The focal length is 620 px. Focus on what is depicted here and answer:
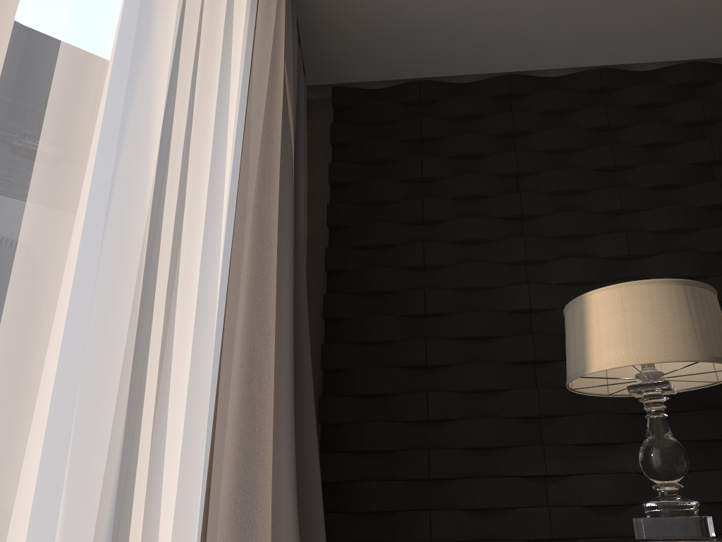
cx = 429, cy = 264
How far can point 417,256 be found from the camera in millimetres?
2458

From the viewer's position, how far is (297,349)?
2.05 m

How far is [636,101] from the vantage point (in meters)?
2.67

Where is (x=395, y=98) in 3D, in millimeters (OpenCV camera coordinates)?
(-149, -745, 2781)

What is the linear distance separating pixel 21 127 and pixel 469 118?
2.27m

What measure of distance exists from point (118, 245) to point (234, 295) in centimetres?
69

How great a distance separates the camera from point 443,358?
2.30 m

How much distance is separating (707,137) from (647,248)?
0.61m

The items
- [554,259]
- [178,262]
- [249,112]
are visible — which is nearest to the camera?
[178,262]

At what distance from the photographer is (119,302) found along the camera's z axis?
2.48 ft

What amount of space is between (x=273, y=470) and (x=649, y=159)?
1917 millimetres

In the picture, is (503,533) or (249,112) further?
(503,533)

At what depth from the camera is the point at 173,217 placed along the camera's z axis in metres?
1.01

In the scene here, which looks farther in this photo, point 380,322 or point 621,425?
point 380,322

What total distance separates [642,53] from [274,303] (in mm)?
1971

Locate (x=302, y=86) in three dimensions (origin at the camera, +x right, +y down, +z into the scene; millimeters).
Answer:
(-507, -716, 2491)

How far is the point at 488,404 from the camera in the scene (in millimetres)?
2252

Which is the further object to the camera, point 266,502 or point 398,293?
point 398,293

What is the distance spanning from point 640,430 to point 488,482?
0.56m

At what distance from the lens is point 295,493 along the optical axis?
153cm

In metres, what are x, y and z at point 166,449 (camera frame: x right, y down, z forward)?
(-0.44, 0.31, 1.03)

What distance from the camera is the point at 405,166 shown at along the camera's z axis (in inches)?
103

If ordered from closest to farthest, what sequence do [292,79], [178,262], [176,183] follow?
1. [176,183]
2. [178,262]
3. [292,79]
